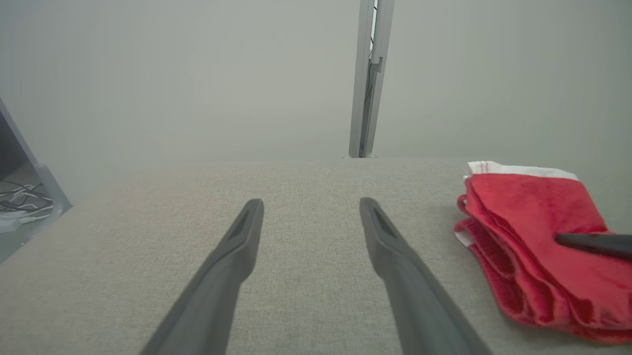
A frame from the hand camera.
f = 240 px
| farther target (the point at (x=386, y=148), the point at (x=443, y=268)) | The point at (x=386, y=148) |
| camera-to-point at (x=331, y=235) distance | 24 cm |
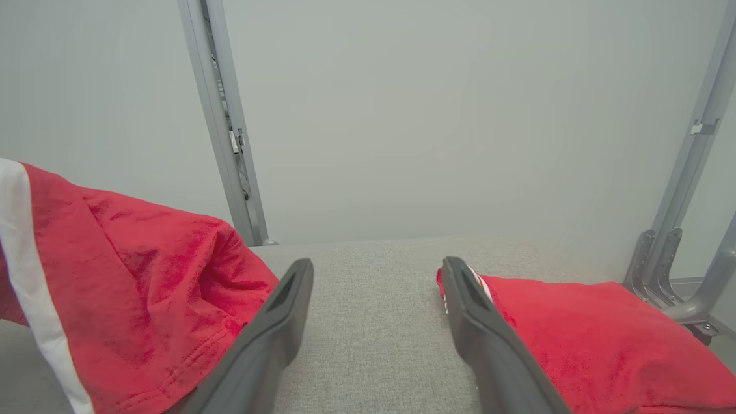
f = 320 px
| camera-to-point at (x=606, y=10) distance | 60 cm |
